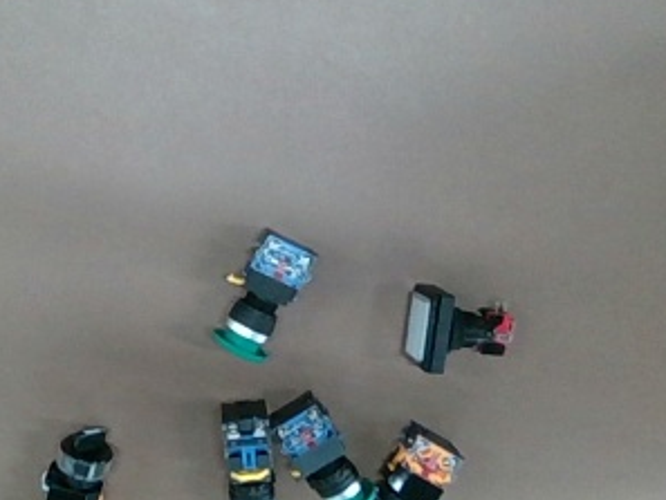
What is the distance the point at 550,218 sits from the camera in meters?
0.575

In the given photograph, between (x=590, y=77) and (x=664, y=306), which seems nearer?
(x=590, y=77)

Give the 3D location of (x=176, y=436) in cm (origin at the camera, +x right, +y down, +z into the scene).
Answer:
(-10.4, 12.3, 56.8)

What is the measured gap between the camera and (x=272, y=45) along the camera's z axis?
0.528 metres

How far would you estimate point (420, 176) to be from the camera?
55.8cm

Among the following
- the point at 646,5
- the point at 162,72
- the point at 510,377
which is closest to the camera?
the point at 162,72

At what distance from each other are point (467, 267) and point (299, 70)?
166mm

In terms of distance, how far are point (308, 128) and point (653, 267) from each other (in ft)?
0.796

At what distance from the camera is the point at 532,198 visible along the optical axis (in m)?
0.571

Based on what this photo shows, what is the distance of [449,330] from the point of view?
1.809 ft

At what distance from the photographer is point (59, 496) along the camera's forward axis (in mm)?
536

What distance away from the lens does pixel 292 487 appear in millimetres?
587

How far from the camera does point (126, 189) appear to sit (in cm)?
53.2

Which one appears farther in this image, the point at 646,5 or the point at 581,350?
the point at 581,350

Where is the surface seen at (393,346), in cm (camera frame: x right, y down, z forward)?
(3.8, 6.2, 57.7)

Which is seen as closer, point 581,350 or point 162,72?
point 162,72

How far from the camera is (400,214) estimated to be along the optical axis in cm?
56.1

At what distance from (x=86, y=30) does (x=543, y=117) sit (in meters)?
0.289

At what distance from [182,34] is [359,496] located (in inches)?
12.27

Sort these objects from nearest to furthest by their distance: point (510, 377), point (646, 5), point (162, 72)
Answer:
point (162, 72) → point (646, 5) → point (510, 377)

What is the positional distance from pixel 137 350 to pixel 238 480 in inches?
4.10

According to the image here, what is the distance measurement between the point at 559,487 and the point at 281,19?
0.363 meters

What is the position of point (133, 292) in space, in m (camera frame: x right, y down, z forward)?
(-0.128, 0.027, 0.545)
